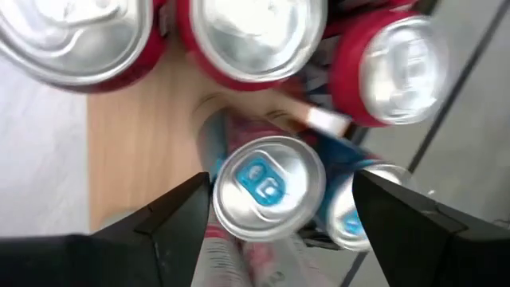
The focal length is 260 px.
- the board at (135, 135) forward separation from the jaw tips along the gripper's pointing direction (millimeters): 116
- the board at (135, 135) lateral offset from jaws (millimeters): left: 114
